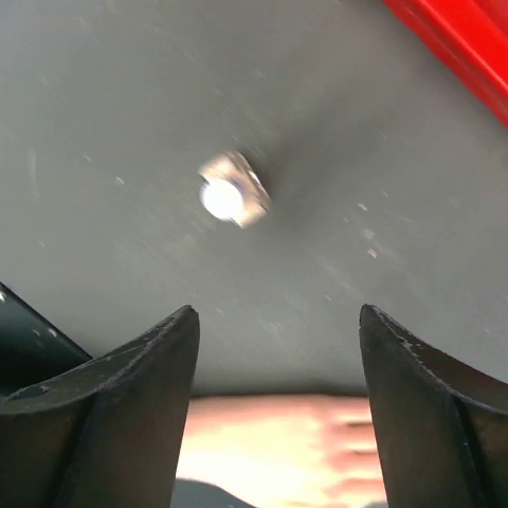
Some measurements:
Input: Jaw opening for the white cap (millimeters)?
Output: 18 millimetres
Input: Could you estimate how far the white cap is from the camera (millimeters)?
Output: 175 millimetres
